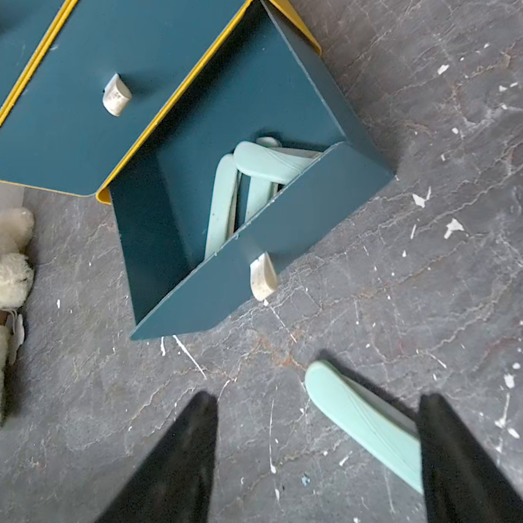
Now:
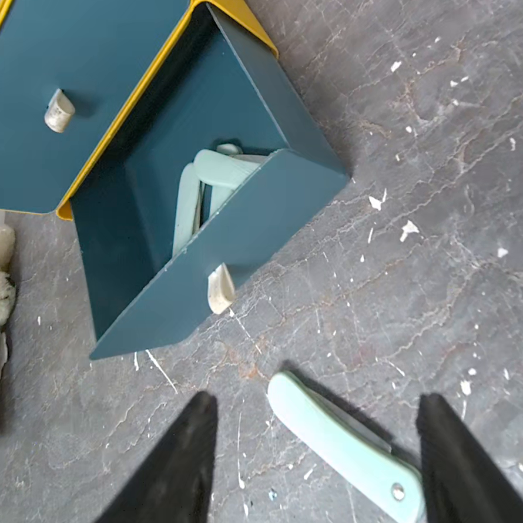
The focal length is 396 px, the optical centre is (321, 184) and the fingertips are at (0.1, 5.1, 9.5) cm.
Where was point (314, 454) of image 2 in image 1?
[351, 441]
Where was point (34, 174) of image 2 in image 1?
[81, 156]
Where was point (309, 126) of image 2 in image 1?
[356, 122]
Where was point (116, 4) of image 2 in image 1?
out of view
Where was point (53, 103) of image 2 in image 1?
[112, 87]
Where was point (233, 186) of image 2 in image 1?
[277, 178]
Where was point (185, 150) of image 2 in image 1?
[223, 141]
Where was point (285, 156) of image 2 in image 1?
[344, 150]
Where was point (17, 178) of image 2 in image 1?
[66, 158]
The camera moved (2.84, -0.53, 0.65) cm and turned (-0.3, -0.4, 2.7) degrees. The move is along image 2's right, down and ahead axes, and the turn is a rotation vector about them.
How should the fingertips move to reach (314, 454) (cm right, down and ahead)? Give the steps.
Match in image 1: (351, 441)
Lens distortion: small
With the camera's turn undone = (351, 441) rotated by (0.3, 0.4, -2.7) degrees = (366, 436)
Shift in x = 366 - 314 = 52 px
Pixels from centre = 366 - 321 = 45 px
Depth = (focal length * move right - pixels from centre * move ahead) / shift = (396 * 2.84 - 45 * 0.65) / 52 = (1124.64 - 29.25) / 52 = 1095.39 / 52 = 21.1 cm
Right of the camera ≈ -0.4 cm
Down from the camera ≈ 13.5 cm
From the fingertips = (right, down, depth) - fingertips = (-0.4, 13.5, 21.1) - (0.1, 5.1, 9.5) = (-0.5, 8.4, 11.6) cm
Between the fingers? no
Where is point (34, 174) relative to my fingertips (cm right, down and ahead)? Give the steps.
Match in image 1: (81, 156)
Lens distortion: small
With the camera's turn undone = (81, 156) rotated by (0.3, 0.4, -2.7) degrees = (84, 165)
Shift in x = 84 - 34 = 50 px
Pixels from centre = 84 - 321 = -237 px
Depth = (focal length * move right - pixels from centre * move ahead) / shift = (396 * 2.84 - (-237) * 0.65) / 50 = (1124.64 - (-154.05)) / 50 = 1278.69 / 50 = 25.6 cm
Right of the camera = (x - centre x) * depth / focal length = (34 - 321) * 25.6 / 396 = -18.6 cm
Down from the camera = (y - centre y) * depth / focal length = (174 - 184) * 25.6 / 396 = -0.6 cm
From the fingertips = (right, down, depth) - fingertips = (-18.6, -0.6, 25.6) - (0.1, 5.1, 9.5) = (-18.7, -5.7, 16.1) cm
Between the fingers? no
